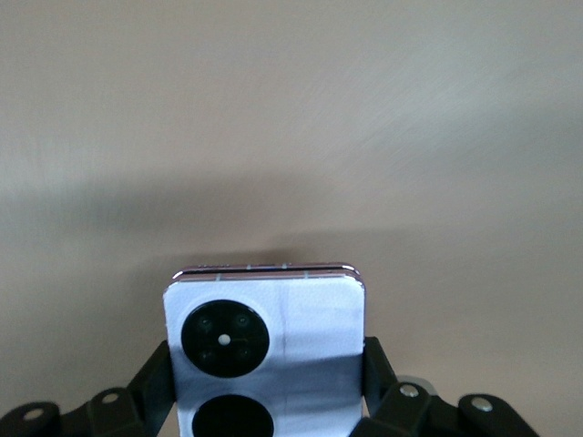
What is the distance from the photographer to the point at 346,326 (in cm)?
13.3

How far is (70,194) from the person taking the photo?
19.6cm

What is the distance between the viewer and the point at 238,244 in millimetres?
204

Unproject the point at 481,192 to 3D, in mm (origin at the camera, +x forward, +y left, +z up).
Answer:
(204, -109, 16)

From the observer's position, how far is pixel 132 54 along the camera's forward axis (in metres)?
0.19

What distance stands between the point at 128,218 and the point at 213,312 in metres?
0.10

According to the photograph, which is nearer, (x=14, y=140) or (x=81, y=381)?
(x=14, y=140)

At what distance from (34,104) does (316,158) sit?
0.15 meters

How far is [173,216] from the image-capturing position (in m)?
0.20

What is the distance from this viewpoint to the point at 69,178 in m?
0.20

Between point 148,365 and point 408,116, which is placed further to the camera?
point 408,116

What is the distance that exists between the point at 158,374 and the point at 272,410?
0.05 meters

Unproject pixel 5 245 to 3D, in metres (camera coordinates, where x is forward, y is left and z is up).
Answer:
(0.199, 0.164, -0.015)

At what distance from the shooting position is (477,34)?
19.0 centimetres

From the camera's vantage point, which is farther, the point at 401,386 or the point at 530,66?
the point at 530,66

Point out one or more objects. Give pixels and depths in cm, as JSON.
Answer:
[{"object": "phone", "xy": [269, 351], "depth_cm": 13.4}]

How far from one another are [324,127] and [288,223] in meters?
0.06

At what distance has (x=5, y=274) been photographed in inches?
7.95
